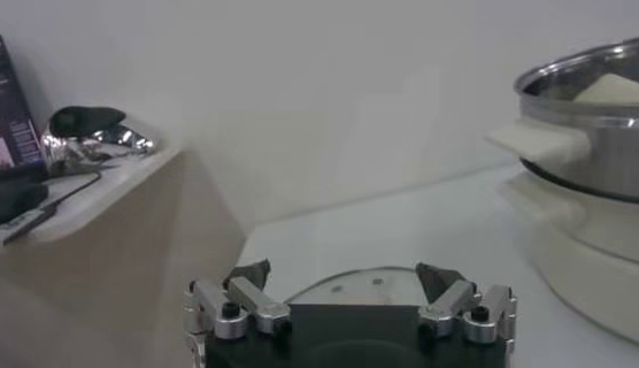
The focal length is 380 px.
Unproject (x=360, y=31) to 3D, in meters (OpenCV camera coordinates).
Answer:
(0.069, -0.256, 0.628)

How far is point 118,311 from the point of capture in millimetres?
874

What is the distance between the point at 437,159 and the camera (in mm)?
703

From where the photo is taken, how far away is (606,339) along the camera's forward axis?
33.3 cm

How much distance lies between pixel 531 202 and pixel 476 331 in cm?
23.3

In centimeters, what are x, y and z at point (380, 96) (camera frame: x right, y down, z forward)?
(11.0, -15.6, 66.6)

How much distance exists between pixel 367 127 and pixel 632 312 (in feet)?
1.543

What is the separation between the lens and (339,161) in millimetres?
716

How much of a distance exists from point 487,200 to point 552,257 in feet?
0.752

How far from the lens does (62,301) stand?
2.856 feet

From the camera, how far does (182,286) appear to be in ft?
2.762

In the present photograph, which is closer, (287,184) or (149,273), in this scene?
(287,184)

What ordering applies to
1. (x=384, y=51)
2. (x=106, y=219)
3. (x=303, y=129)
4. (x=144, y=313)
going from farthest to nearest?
(x=144, y=313)
(x=106, y=219)
(x=303, y=129)
(x=384, y=51)

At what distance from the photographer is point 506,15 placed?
60.3cm

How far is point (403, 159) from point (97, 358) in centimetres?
86.8

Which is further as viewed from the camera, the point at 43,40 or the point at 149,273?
the point at 149,273

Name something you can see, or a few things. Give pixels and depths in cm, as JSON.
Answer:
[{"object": "steamer", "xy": [617, 137], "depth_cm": 25.5}]

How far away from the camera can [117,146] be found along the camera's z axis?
64.7 centimetres
